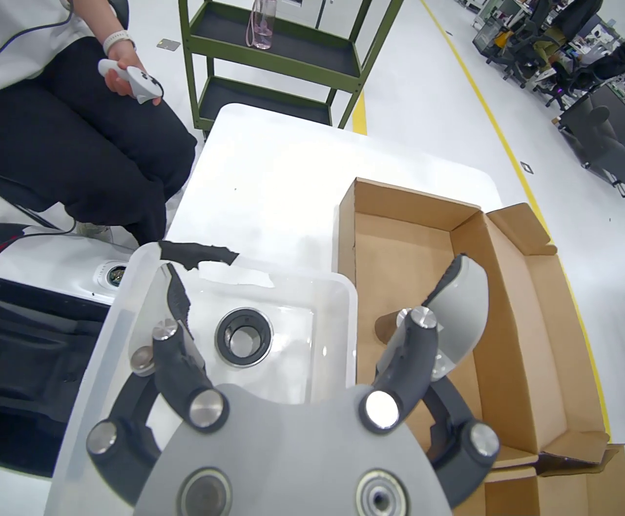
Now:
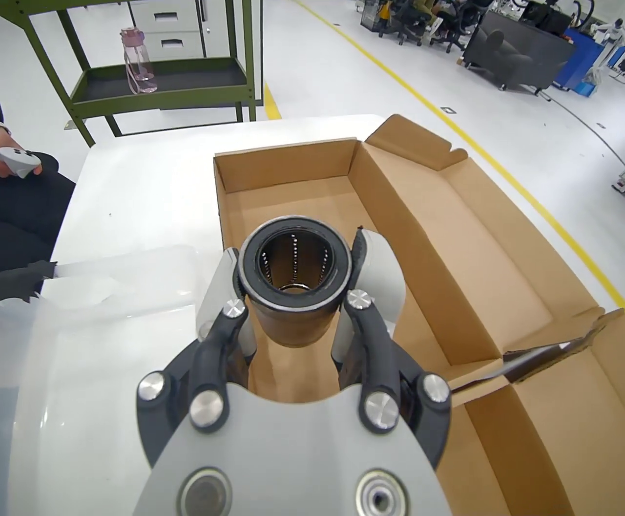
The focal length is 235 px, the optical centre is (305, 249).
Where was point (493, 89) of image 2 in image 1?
[576, 163]
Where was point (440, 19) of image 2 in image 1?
[553, 71]
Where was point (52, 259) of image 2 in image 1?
[178, 213]
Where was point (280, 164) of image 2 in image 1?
[402, 204]
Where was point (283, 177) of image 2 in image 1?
[397, 214]
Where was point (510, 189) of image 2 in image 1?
hidden
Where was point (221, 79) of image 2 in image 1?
[333, 62]
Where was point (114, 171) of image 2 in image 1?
[243, 142]
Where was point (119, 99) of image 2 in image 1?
[233, 46]
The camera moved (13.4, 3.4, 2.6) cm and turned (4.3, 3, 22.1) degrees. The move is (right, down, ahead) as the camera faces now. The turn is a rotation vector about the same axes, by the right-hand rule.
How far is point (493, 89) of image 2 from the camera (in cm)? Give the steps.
In image 1: (576, 163)
Lens distortion: too large to triangulate
Depth ≈ 220.1 cm
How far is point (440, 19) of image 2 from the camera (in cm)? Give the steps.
In image 1: (553, 71)
Lens distortion: too large to triangulate
Depth ≈ 253.0 cm
